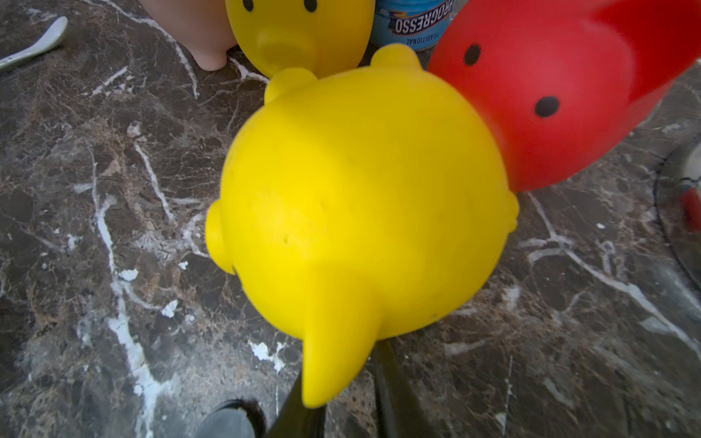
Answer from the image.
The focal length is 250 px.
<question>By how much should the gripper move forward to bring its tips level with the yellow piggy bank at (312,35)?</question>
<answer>11 centimeters more.</answer>
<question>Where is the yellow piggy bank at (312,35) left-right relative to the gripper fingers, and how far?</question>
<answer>Approximately 2 centimeters to the left.</answer>
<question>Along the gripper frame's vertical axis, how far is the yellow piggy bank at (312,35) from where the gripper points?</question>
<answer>Move 11 centimeters up.</answer>
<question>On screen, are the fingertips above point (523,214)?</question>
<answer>No.</answer>
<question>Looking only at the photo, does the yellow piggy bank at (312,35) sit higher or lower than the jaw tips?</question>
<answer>The yellow piggy bank at (312,35) is higher in the photo.</answer>
